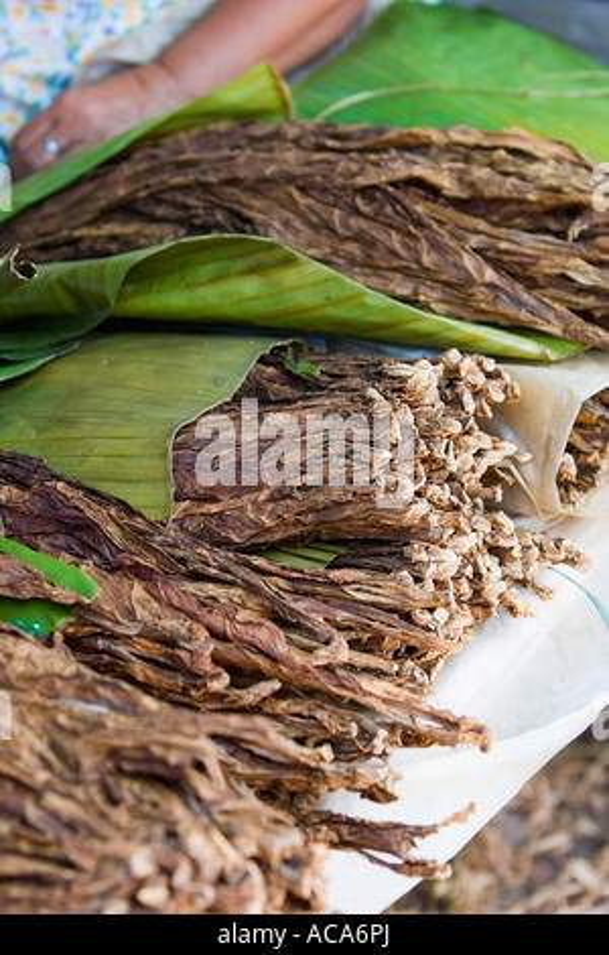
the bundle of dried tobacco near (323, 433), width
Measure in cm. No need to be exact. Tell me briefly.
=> About 13 cm.
